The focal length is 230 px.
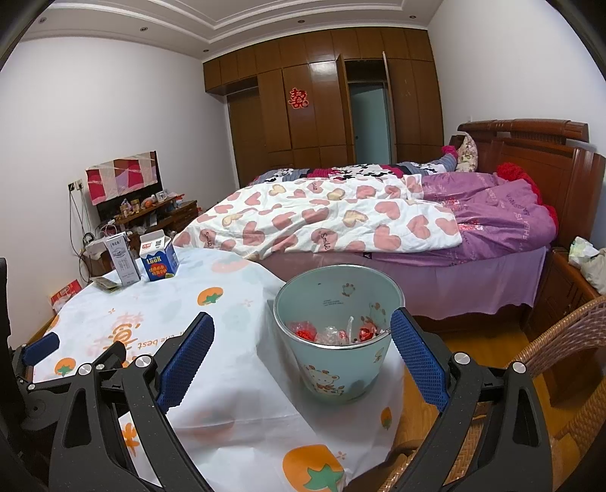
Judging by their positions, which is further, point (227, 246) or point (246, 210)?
point (246, 210)

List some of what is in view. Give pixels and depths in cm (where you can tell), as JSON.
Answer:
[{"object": "grey-white carton", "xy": [123, 259], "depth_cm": 46.5}, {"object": "blue carton", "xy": [159, 255], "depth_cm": 47.9}, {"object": "wicker chair", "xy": [564, 336]}, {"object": "wrapper", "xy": [104, 283], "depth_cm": 45.8}, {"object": "nightstand", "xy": [569, 279]}, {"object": "bed", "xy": [378, 227], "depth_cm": 87.6}]

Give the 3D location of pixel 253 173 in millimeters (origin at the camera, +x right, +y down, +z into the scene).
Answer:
(-862, -1399, 4128)

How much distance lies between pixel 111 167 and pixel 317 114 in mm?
2718

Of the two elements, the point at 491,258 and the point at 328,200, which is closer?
the point at 491,258

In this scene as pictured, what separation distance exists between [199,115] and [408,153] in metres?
3.226

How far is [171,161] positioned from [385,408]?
3.274 metres

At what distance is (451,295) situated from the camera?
793 mm

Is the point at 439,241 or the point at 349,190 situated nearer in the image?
the point at 439,241

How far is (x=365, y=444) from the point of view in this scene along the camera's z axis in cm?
30.5

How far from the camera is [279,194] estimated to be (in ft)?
4.297

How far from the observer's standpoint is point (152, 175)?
2173 mm

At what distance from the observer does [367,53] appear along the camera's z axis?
2351 mm

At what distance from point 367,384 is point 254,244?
28.90 inches

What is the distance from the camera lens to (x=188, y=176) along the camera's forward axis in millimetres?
2989

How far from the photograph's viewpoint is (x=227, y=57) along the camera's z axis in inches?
109.19

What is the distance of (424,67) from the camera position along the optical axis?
2.231 m

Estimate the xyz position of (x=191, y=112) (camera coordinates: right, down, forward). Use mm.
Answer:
(-1656, -2070, 2852)
